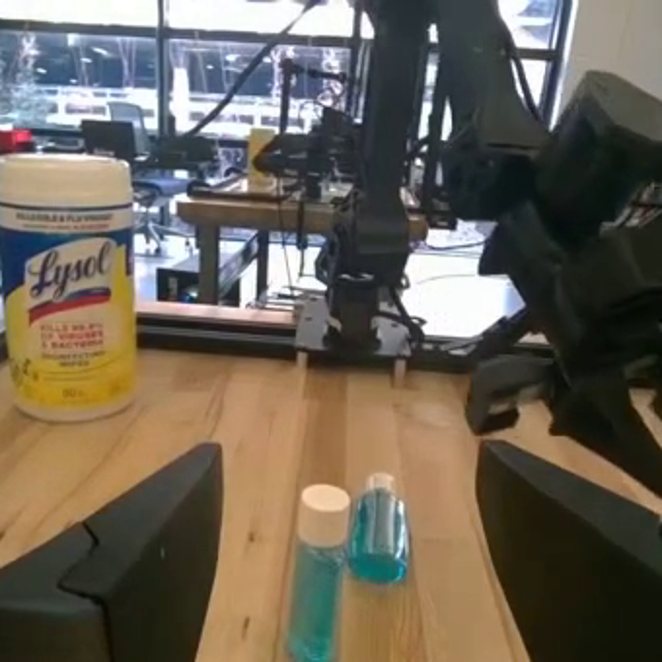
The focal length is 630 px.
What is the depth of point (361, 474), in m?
0.481
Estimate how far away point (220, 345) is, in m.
0.713
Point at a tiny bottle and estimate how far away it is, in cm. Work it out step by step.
Pixel: (324, 499)
Endpoints: (293, 576), (341, 581)
Apparent size = sqrt((341 - 293)^2 + (581 - 576)^2) = 48 px
Real size ≈ 2.3 cm
Distance = focal length * real size / apparent size = 630 * 2.3 / 48 = 30.2 cm
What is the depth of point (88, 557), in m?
0.065
